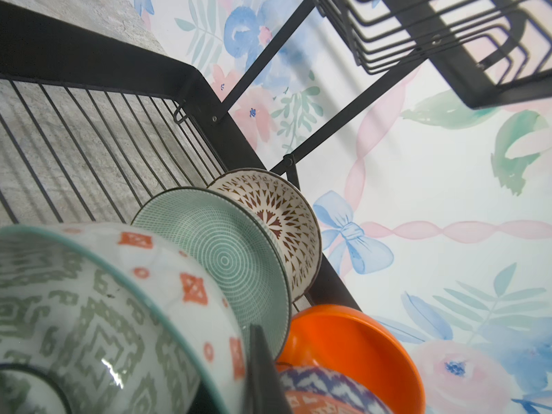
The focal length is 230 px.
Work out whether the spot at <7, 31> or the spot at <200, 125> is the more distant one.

The spot at <200, 125>

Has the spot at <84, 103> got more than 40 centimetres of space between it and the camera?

No

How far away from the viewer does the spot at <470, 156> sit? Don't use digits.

Thirty-two centimetres

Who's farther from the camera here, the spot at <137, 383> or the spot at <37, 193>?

The spot at <37, 193>

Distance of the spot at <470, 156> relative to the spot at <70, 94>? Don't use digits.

Forty-four centimetres

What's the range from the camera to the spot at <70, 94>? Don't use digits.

Eighteen centimetres

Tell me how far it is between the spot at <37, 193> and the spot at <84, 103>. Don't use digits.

Eleven centimetres

